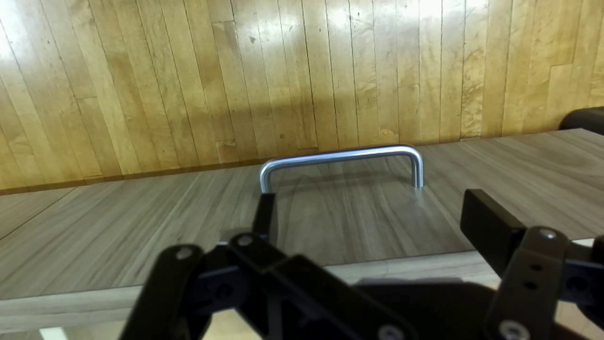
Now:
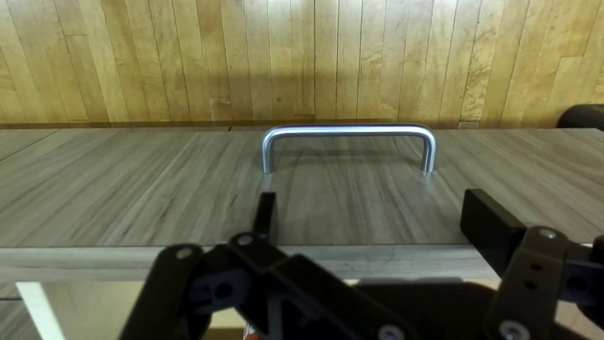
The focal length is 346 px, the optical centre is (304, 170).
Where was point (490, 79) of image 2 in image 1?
[484, 95]
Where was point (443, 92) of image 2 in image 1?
[440, 112]
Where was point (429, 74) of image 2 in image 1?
[424, 97]
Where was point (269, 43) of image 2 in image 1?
[267, 85]
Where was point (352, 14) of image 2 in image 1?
[343, 49]
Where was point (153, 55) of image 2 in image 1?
[159, 107]
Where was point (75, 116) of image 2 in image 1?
[89, 173]
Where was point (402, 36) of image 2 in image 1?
[393, 64]
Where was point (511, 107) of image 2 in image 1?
[509, 119]
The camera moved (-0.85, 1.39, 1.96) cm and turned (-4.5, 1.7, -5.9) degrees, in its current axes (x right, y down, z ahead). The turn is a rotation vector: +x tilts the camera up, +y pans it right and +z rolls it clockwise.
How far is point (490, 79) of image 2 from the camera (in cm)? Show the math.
Same point in image 1: (484, 95)
Lens distortion: small
Corrected for the turn = (484, 95) rotated by (4.5, -1.7, 5.9) degrees = (482, 86)
Parallax in x = 482 - 490 = -8 px, too small to triangulate
Depth ≈ 91.9 cm
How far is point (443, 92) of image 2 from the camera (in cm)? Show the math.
Same point in image 1: (440, 112)
Lens distortion: small
Corrected for the turn = (440, 112) rotated by (4.5, -1.7, 5.9) degrees = (437, 98)
Parallax in x = 437 - 443 = -6 px, too small to triangulate
Depth ≈ 93.4 cm
